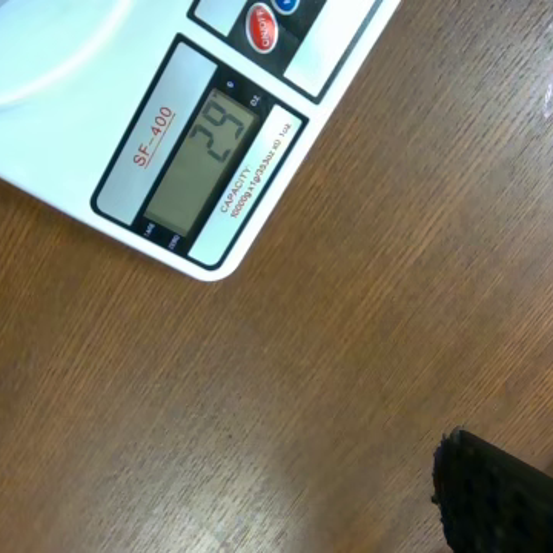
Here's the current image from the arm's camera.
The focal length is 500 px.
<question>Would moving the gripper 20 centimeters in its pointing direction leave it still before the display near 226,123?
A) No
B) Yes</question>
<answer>A)</answer>
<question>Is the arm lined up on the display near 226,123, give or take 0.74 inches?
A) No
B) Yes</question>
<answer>A)</answer>
